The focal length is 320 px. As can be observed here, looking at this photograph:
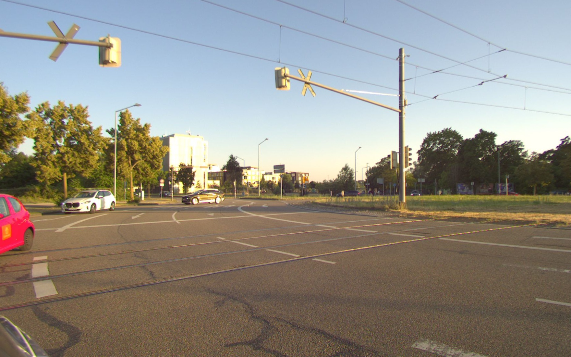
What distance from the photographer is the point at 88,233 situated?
11.3 metres

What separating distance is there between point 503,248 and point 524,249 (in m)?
0.39

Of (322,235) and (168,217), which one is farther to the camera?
(168,217)

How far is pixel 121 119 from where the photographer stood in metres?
37.6

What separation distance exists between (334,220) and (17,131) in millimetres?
18545

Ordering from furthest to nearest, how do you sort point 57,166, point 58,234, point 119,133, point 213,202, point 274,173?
1. point 274,173
2. point 119,133
3. point 213,202
4. point 57,166
5. point 58,234

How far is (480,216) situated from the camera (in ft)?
46.0

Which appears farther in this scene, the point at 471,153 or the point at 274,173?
the point at 471,153

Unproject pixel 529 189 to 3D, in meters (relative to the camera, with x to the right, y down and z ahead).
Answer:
(56.38, 2.50, 75.01)

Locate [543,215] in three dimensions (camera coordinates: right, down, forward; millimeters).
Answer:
(11423, 1607, 14421)

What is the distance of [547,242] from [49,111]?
1374 inches

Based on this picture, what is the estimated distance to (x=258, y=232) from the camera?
10.5 metres

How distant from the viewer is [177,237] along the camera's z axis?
989 cm

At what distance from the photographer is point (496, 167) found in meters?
78.4

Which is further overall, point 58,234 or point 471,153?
point 471,153

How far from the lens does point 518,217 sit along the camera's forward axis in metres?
13.6

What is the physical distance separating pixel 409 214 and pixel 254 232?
29.4ft

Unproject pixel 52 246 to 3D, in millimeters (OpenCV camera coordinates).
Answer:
(-6294, 1774, 8668)

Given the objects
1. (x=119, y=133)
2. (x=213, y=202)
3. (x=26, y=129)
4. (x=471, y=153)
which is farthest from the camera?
(x=471, y=153)

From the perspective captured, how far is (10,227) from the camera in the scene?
7158mm

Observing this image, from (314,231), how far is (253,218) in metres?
6.28

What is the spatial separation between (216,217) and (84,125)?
19789 millimetres

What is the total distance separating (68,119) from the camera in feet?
93.8
